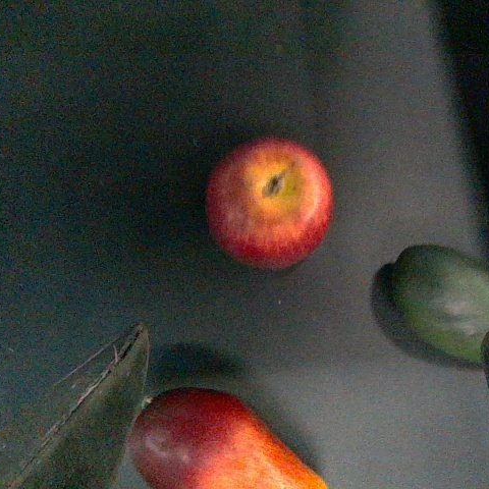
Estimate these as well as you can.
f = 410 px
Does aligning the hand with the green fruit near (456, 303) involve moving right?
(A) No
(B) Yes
B
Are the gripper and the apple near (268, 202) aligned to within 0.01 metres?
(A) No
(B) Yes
A
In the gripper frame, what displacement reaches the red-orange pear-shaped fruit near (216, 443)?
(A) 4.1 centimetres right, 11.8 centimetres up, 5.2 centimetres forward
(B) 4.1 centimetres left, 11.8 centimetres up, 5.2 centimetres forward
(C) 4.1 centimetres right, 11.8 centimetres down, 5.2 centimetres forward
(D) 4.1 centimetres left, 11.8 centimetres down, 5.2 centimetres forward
D
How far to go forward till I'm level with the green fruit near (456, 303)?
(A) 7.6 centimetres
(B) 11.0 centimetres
B
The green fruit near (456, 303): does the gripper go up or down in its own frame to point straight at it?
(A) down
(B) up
A
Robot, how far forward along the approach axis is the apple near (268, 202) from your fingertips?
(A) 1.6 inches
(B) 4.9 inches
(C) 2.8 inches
B
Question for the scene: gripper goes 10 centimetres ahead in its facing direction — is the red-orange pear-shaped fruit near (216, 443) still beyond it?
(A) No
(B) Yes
A
